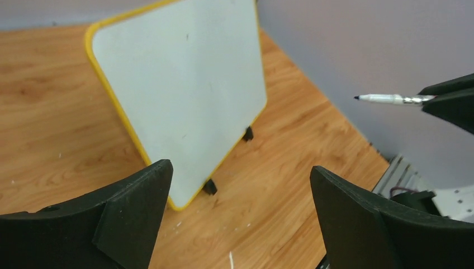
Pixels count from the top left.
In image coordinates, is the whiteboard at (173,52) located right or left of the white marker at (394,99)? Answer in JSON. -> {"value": "left"}
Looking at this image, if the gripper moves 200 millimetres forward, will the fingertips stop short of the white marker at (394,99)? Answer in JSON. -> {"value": false}
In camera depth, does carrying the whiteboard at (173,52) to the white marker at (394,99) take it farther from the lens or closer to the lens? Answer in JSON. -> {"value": "closer"}
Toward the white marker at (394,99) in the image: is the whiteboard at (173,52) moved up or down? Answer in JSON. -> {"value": "down"}
